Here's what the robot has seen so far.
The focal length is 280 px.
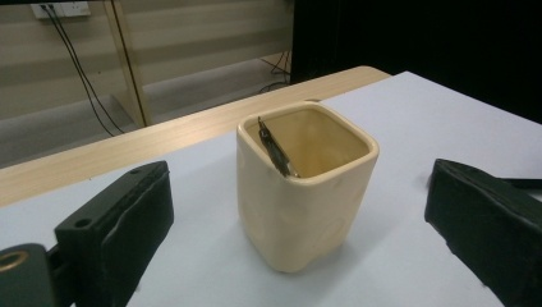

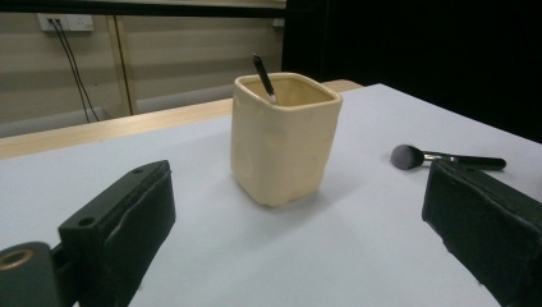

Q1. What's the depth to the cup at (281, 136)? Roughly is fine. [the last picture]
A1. 223 mm

